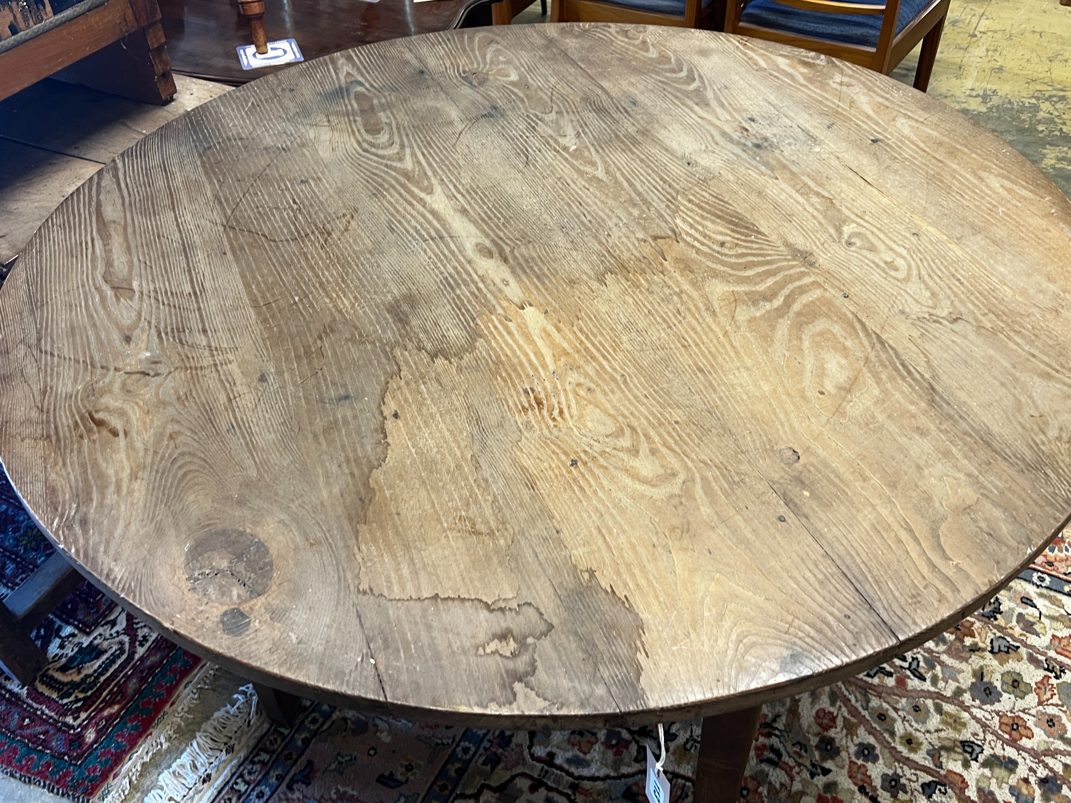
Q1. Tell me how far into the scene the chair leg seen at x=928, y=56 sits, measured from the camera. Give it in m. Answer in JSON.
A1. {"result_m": 2.51}

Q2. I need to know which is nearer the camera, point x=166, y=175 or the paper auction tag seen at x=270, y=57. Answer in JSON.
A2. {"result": "point x=166, y=175"}

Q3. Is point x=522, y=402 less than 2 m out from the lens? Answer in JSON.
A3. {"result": true}

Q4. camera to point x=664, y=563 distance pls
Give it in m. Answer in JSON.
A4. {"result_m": 1.21}

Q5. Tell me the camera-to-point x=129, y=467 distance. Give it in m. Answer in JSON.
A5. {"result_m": 1.28}

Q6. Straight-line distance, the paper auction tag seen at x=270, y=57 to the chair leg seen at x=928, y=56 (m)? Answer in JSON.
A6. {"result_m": 1.39}

